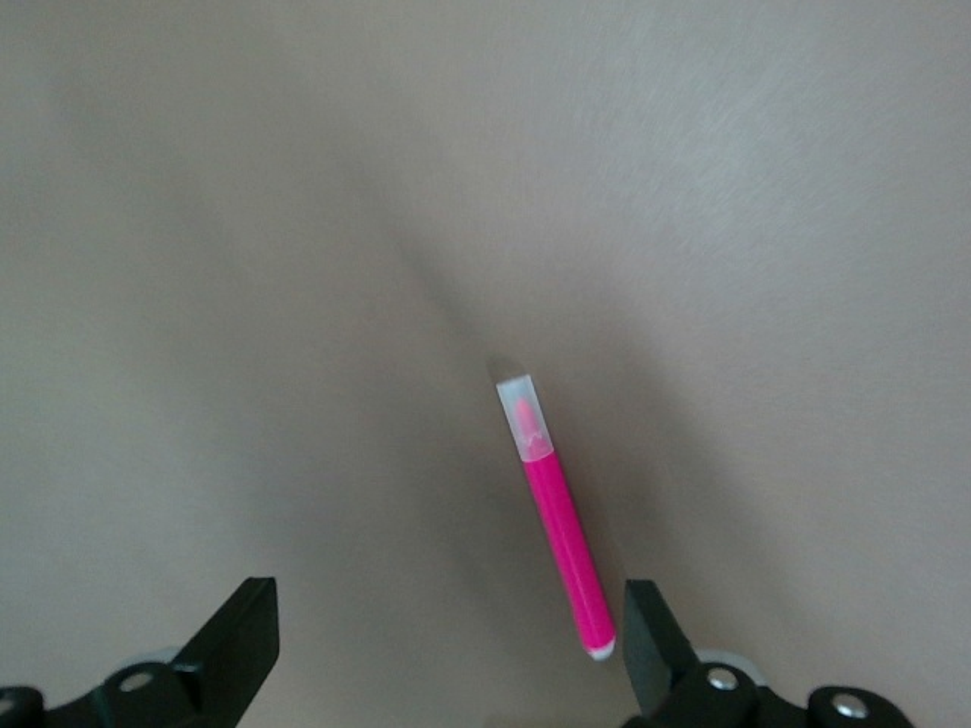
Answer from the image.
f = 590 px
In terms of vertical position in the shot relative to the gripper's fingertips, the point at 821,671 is further down.
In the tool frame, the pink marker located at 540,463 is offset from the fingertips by 1 inch right, 1 inch up and 4 inches forward.
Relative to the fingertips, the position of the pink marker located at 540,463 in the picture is higher.
